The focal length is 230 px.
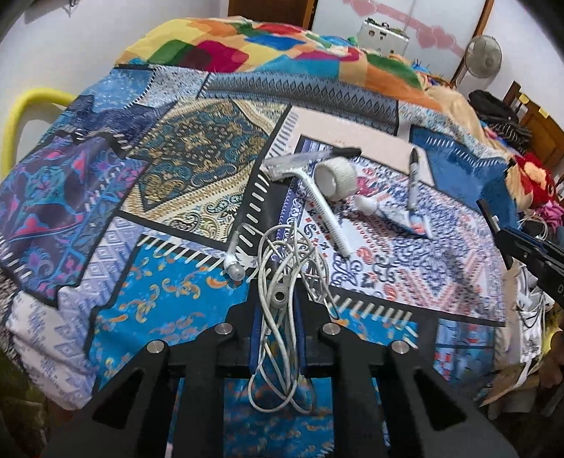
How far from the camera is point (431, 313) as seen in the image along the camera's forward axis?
0.159 m

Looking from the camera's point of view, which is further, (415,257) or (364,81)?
(364,81)

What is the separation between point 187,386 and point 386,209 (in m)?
0.201

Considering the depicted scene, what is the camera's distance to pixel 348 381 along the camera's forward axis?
0.170 feet

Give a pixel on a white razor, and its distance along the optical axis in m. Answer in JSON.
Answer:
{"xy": [317, 193], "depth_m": 0.184}

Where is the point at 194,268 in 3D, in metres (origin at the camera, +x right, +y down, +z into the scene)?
(-0.065, 0.029, 0.156)

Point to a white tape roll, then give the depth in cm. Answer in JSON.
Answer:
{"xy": [337, 177], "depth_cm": 18.1}

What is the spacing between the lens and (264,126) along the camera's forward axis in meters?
0.251

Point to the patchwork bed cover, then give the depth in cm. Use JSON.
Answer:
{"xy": [176, 297], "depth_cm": 14.2}

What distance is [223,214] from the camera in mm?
183

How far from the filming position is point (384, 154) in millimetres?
261

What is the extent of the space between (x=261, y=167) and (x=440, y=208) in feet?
0.723

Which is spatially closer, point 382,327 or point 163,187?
point 382,327

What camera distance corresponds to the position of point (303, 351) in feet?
0.228

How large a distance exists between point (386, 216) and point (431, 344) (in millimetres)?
125

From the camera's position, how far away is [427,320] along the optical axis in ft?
0.511

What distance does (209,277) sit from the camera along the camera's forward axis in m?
0.154

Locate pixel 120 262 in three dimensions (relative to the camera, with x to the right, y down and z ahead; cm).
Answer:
(-13.2, 2.7, 14.8)

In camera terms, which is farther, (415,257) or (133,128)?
(133,128)

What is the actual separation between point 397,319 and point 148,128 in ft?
1.161
